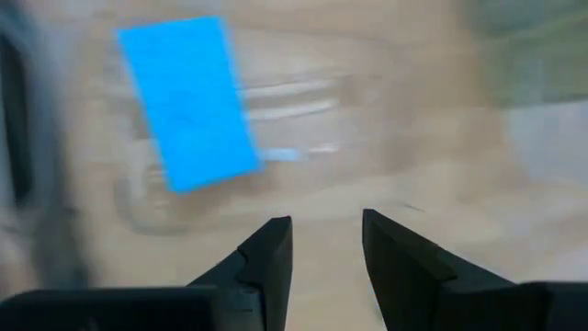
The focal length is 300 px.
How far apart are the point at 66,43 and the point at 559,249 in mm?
473

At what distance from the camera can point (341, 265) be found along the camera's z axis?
0.245 m

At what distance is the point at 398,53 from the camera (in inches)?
9.43

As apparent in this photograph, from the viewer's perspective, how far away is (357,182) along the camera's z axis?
0.791 ft

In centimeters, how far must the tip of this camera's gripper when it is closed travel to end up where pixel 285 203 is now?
11.8

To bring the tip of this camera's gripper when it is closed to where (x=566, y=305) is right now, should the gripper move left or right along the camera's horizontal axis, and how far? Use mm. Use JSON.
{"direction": "right", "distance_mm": 22}

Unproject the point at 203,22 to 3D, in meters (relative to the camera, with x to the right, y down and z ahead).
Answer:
(-0.056, -0.089, 0.179)

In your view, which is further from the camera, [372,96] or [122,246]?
[372,96]

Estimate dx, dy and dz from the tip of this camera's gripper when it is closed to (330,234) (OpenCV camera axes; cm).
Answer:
(1.7, 3.4, 13.0)

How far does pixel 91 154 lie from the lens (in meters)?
0.184

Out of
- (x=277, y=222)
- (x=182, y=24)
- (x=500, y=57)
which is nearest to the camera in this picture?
(x=277, y=222)

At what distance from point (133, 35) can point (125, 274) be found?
152 millimetres

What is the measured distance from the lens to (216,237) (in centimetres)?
21.3

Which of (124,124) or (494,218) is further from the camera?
(494,218)

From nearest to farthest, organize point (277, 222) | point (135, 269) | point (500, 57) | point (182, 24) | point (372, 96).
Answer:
point (277, 222) < point (182, 24) < point (135, 269) < point (372, 96) < point (500, 57)

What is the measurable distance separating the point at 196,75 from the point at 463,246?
274mm

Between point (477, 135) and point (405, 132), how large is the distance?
0.255 feet

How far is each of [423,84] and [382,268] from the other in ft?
0.686

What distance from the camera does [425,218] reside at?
0.868ft

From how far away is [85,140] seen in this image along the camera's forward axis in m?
0.182

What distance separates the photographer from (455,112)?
0.262m

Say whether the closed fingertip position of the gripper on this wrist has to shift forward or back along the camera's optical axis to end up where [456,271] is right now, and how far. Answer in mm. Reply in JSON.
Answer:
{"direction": "back", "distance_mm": 48}

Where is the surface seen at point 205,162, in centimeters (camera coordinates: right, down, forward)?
(-5.6, -0.4, 18.2)

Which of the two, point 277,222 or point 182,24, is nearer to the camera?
point 277,222

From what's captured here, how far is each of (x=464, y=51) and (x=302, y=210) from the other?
0.646 feet

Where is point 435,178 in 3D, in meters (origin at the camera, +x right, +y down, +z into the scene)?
(0.124, 0.009, 0.263)

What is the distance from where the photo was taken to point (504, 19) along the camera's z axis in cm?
25.1
